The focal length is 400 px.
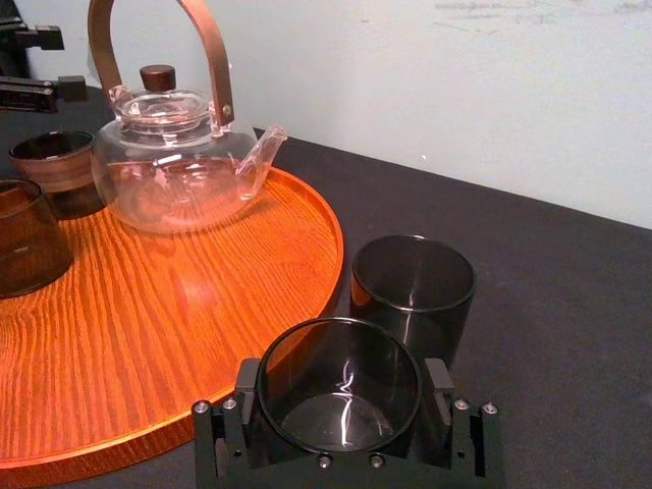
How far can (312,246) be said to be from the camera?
13.09 inches

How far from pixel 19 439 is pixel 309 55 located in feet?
1.475

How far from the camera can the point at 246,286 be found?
292 millimetres

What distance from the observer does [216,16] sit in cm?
52.6

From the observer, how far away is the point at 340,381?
19.5cm

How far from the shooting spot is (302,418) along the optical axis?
186mm

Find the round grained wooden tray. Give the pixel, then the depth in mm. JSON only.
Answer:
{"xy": [154, 337], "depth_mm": 253}

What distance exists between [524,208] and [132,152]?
0.353 metres

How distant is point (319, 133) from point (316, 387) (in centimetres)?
39.5

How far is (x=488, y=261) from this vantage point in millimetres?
321

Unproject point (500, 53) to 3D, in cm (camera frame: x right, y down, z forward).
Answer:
(15.8, -18.1, 36.5)

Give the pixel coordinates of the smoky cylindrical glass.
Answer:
(338,409)

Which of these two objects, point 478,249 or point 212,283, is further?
point 478,249

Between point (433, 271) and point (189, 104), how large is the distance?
0.766ft

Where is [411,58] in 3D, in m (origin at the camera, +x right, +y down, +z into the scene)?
(0.086, -0.199, 0.412)

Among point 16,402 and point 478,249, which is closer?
point 16,402

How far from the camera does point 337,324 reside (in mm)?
187

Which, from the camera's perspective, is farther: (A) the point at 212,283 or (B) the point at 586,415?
(A) the point at 212,283

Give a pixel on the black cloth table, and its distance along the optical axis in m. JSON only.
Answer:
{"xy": [571, 307], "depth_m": 0.278}

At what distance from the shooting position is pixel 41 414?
208 millimetres
